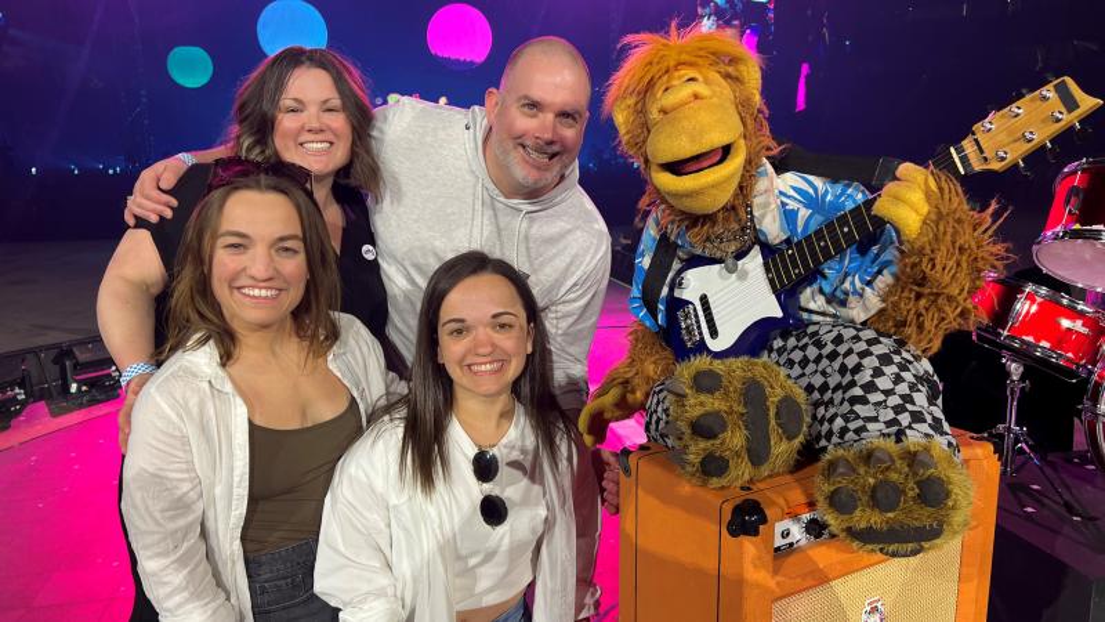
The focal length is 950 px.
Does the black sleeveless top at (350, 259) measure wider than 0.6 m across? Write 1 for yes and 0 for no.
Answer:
0
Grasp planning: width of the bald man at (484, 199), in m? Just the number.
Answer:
0.57
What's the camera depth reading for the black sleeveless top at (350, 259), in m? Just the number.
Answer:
1.60
